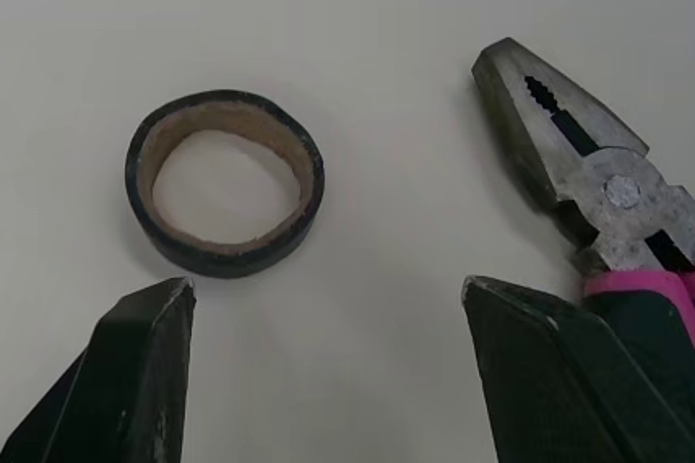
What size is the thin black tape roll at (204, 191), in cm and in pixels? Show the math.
True span ≈ 4.2 cm
Edges: (141, 223), (311, 138)
Apparent span = sqrt((311 - 141)^2 + (223 - 138)^2) = 190 px
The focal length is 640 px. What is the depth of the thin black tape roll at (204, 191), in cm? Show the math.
Distance from the camera = focal length * true span / apparent span = 640 * 4.2 / 190 = 14.1 cm
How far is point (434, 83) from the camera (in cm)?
16.0
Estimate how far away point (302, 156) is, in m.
0.145
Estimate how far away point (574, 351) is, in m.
0.070
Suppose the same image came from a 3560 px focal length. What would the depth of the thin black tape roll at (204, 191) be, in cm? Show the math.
Distance from the camera = focal length * true span / apparent span = 3560 * 4.2 / 190 = 78.7 cm
